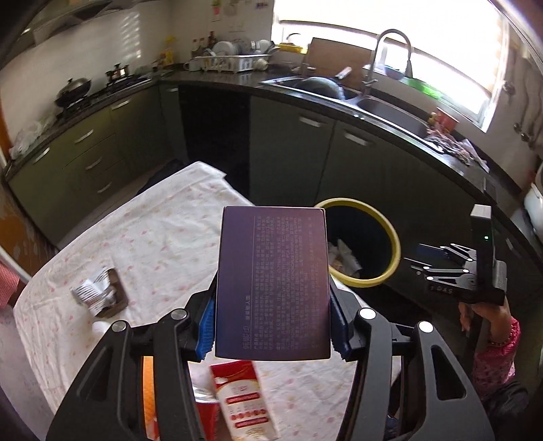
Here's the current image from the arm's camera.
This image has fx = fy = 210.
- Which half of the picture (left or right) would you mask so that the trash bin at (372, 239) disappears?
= right
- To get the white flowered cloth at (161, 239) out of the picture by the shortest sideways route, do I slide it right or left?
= left
